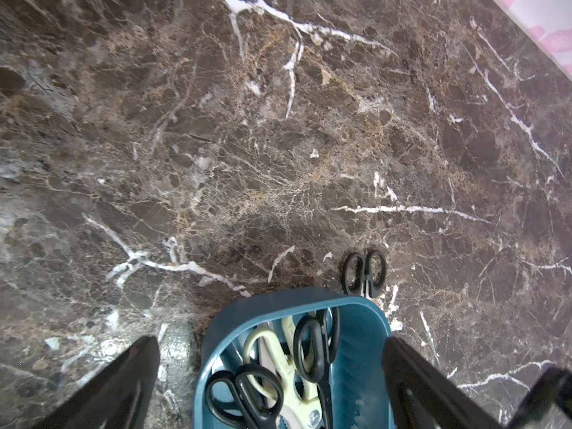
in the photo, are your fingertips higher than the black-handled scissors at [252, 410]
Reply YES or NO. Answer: YES.
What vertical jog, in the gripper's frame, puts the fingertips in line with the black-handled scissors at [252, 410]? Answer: Down 138 millimetres.
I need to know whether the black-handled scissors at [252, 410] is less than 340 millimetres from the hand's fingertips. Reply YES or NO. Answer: YES.
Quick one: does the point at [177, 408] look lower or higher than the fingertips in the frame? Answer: Lower.
